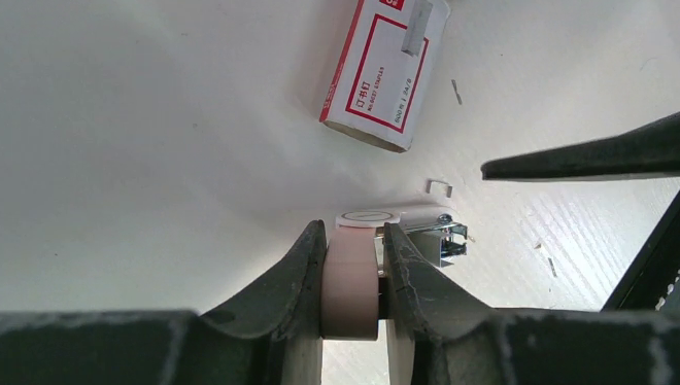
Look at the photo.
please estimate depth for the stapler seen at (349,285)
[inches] Around 4.4 inches.
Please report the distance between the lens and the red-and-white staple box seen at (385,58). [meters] The depth is 0.176 meters.
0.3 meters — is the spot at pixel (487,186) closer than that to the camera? yes
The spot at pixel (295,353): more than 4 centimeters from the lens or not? yes
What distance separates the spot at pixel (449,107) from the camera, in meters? Somewhere near 0.209 meters.
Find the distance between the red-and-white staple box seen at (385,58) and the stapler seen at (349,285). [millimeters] It's about 101 millimeters.
